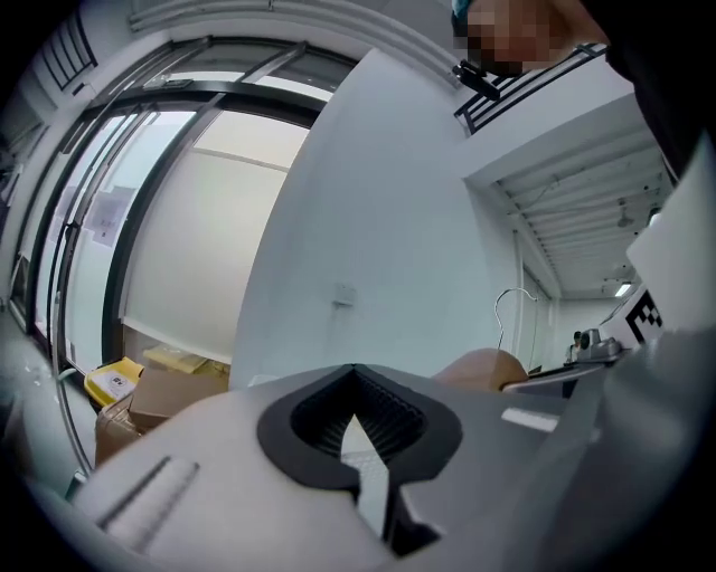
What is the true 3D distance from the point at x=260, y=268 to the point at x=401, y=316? About 25.2 in.
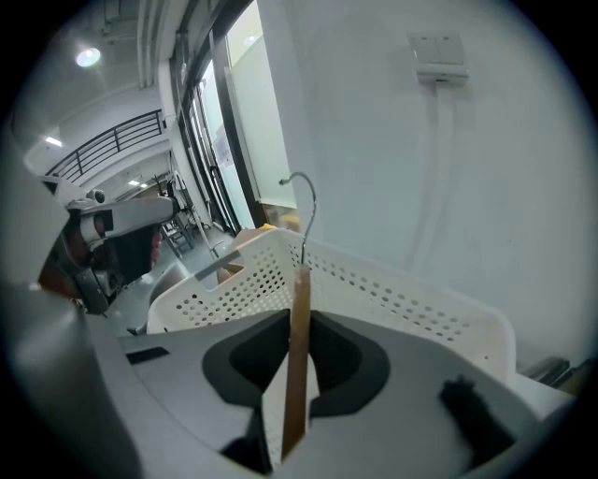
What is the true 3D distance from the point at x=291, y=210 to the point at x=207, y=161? About 56.5 in.
